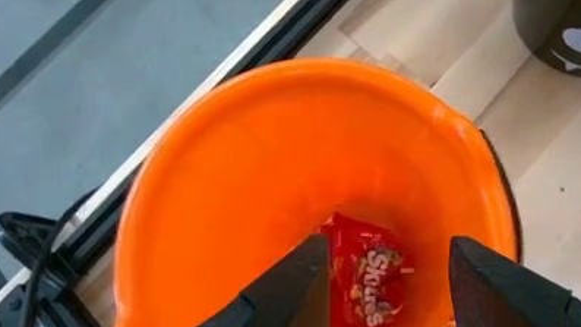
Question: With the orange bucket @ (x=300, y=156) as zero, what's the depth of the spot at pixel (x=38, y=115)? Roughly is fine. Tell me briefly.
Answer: Just about 1243 mm.

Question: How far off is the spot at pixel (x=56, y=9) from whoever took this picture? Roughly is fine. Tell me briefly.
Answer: 1611 mm, roughly.

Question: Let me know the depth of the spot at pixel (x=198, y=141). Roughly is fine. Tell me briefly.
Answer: About 233 mm.

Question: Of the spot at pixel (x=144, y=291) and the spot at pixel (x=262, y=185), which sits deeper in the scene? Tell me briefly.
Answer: the spot at pixel (x=262, y=185)

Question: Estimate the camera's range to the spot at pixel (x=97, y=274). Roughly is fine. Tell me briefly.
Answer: About 366 mm.

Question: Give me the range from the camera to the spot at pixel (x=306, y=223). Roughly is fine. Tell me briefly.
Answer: It's 315 mm away.

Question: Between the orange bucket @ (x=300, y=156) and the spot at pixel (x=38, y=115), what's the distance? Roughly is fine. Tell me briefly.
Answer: Around 1460 mm.

